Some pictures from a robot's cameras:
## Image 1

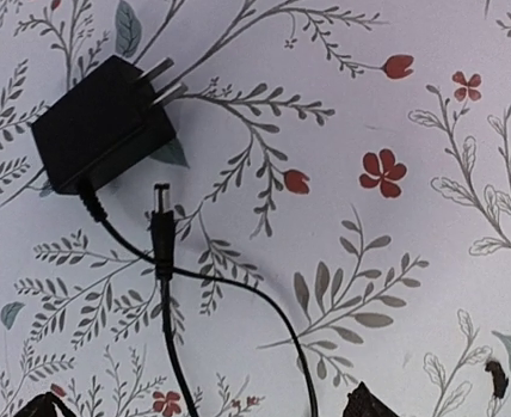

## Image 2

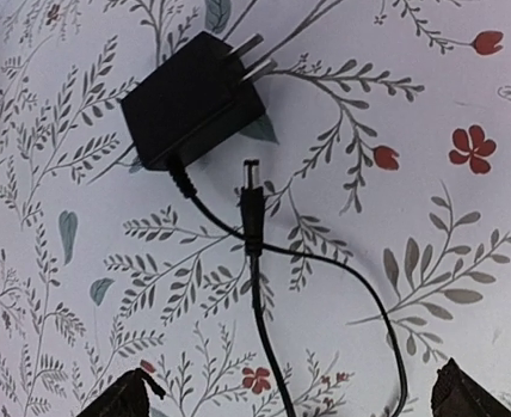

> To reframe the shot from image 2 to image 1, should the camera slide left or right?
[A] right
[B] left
[A]
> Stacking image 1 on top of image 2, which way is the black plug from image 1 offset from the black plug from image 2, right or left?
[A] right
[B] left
[B]
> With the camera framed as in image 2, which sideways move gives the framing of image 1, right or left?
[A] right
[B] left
[A]
